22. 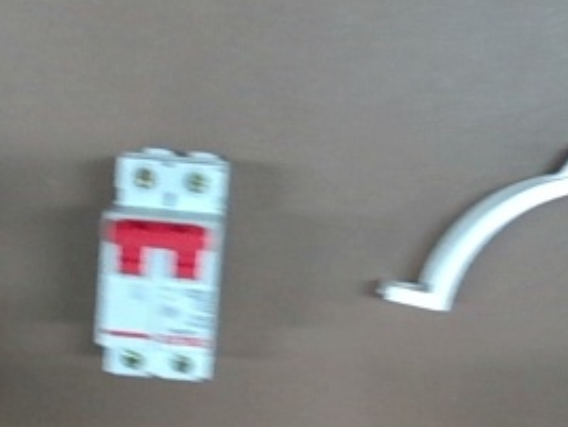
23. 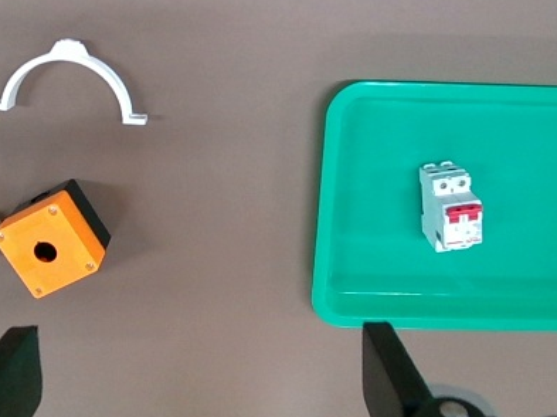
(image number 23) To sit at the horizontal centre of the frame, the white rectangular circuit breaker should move left.
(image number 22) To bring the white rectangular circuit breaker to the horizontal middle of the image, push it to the right.
